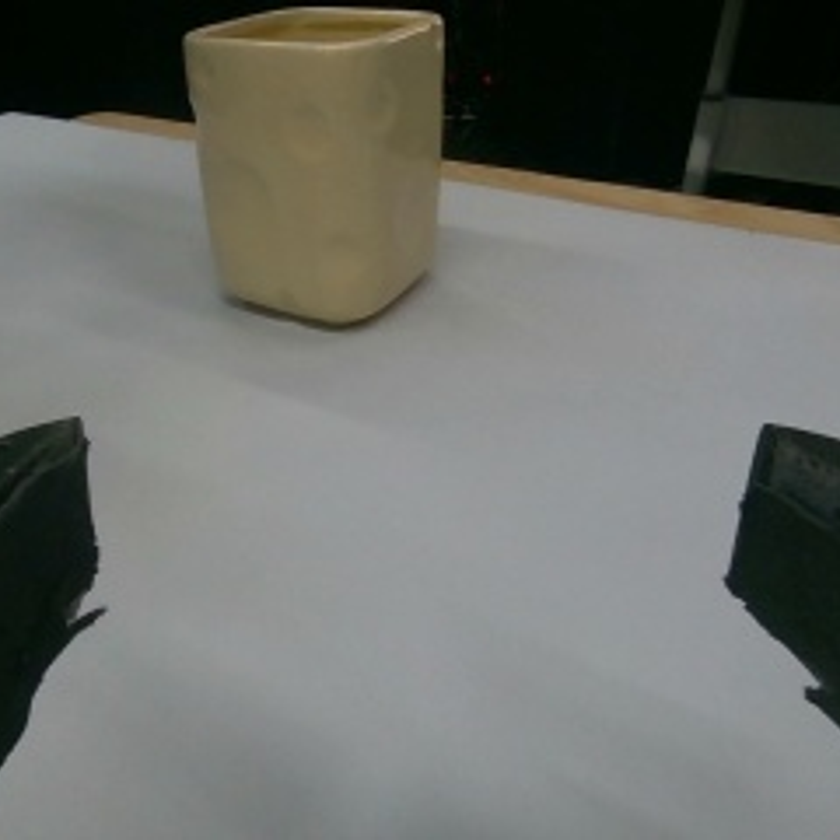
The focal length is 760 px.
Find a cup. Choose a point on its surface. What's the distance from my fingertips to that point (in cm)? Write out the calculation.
Where the fingertips would meet: pixel (395, 463), depth ~ 11.2 cm
Cup: pixel (323, 162), depth ~ 27.4 cm
Ahead = object depth - fingertip depth = 27.4 - 11.2 = 16.2 cm
Right of the fingertips ~ -1.3 cm
Down from the fingertips ~ -9.9 cm
Distance = sqrt(ahead**2 + right**2 + down**2) = sqrt(16.2**2 + (-1.3)**2 + (-9.9)**2) = 19.0 cm
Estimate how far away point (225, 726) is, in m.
0.174
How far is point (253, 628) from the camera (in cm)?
19.6
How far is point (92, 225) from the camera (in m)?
0.434
